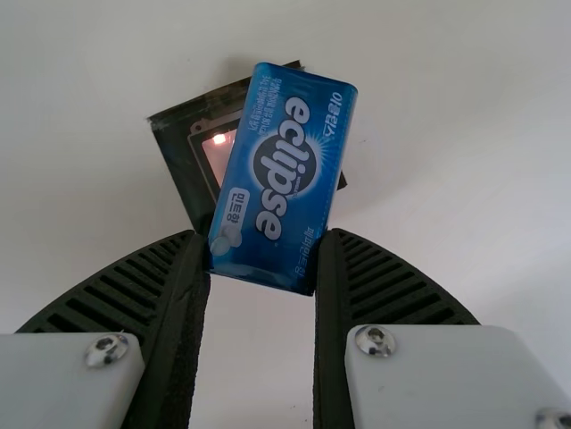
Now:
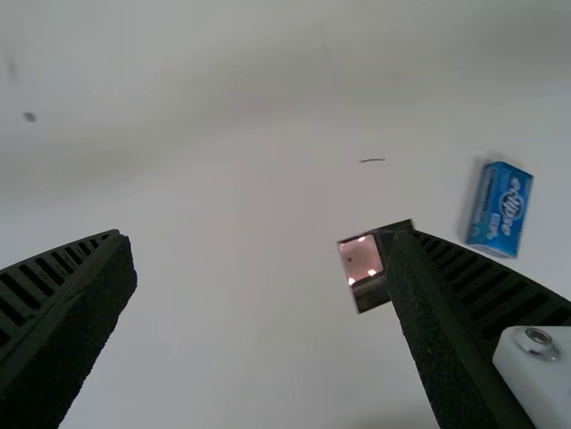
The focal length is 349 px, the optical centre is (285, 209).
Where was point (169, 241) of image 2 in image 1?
out of view
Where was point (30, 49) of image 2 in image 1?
out of view
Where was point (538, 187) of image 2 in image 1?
out of view
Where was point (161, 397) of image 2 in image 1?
out of view
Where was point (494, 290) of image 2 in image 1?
on the gripper
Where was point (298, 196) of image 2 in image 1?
[77, 22]
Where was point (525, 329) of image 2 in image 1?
on the gripper
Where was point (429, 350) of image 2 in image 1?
on the gripper
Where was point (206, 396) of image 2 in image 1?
out of view
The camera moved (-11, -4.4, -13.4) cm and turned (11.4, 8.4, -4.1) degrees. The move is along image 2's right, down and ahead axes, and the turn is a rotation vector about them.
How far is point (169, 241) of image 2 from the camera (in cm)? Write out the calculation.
In image 1: out of view, so can't triangulate
Estimated depth ≈ 24.8 cm
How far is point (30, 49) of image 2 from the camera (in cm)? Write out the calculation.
In image 1: out of view, so can't triangulate
Estimated depth ≈ 23.9 cm
